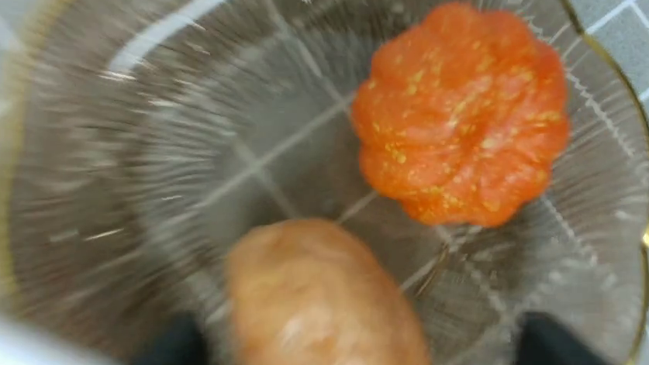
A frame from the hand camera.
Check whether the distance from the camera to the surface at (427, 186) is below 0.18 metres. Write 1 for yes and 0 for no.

0

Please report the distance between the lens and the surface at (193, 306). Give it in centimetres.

28.8 centimetres.

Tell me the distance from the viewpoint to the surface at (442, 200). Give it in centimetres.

25.6 centimetres.

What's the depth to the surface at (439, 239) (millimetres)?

307 millimetres.

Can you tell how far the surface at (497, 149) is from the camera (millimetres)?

253 millimetres.

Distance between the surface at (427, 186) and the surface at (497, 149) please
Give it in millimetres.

29 millimetres.

